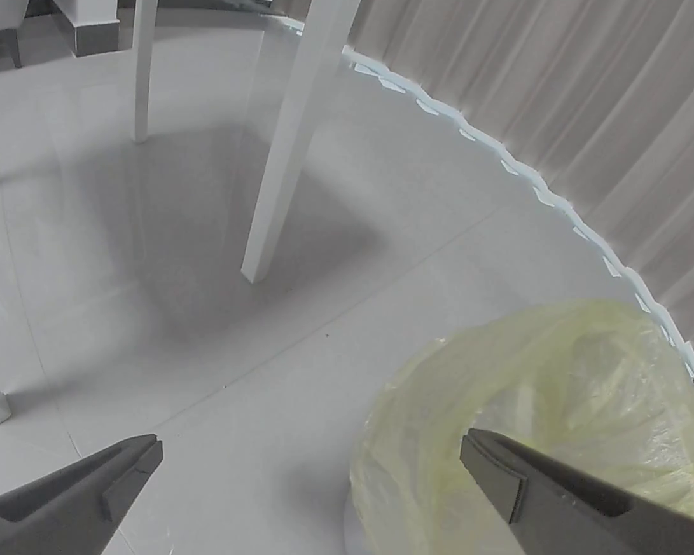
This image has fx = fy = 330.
**What distance separates the spot at [186, 168] from the camera, in centimeters?**
50.1

**Next, the distance between the spot at [399, 108] and the spot at [186, 168]. (in centimeters)**
91.7

**what depth is the spot at [399, 108] at
(in centimeters)**
115.4

**whether the spot at [103, 307] is farther from the viewer than the spot at [375, 227]
Yes or no?**
no

**Which is closer to the camera if you compare the spot at [365, 94] and the spot at [362, 350]?**
spot at [362, 350]

**Where along the depth axis is the spot at [351, 426], counting from the camera, in centimeters?**
34.5

